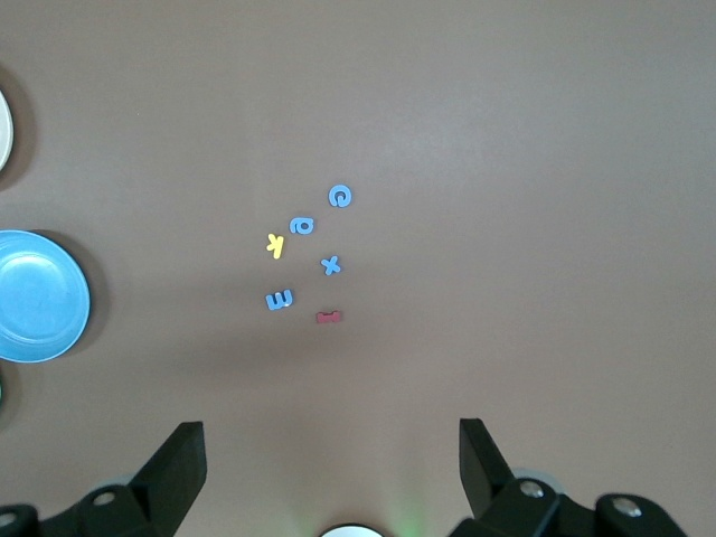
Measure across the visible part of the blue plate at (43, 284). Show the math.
Real size ≈ 18.2 cm
Edges: (44, 238), (44, 360)
Apparent size = 360 − 238 = 122 px
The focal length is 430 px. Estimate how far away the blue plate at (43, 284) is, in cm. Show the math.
Distance = focal length × real size / apparent size = 430 × 18.2 / 122 = 64.1 cm
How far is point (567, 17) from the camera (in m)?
0.580
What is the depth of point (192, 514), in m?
0.713
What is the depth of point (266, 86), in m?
0.598
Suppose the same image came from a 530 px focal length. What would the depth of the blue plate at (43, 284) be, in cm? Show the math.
Distance = focal length × real size / apparent size = 530 × 18.2 / 122 = 79.1 cm
